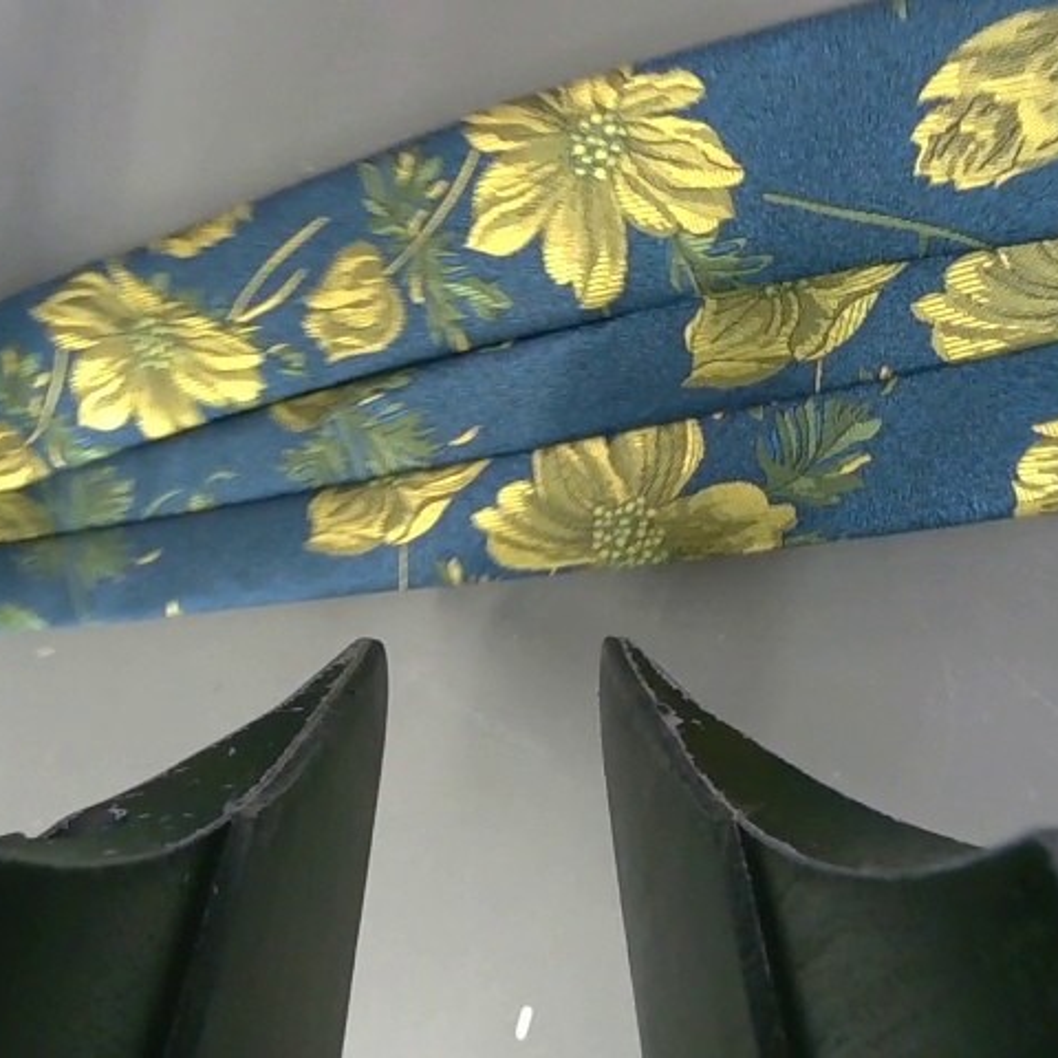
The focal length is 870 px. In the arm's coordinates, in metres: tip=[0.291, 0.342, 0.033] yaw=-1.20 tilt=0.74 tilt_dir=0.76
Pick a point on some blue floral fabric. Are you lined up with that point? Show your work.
Blue floral fabric: pixel (869, 270)
Spot straight below the gripper: (524, 624)
Gap right in the image ≈ 0.056 m
Gap up in the image ≈ 0.063 m
Image right, in the arm's axes = (cos(yaw), sin(yaw)) = (cos(-1.20), sin(-1.20)) = (0.362, -0.932)
Image up, in the arm's axes = (-sin(yaw), cos(yaw)) = (0.932, 0.362)
Move = gap right * image right + gap up * image up = 0.056 * (0.362, -0.932) + 0.063 * (0.932, 0.362) = (0.079, -0.029) m
Target = tip + move = (0.291, 0.342) + (0.079, -0.029) = (0.370, 0.313) m
Distance to move = sqrt(0.079^2 + (-0.029)^2) = 0.084 m
Lined up (within 0.02 m)? 0.084 >= 0.02, so no
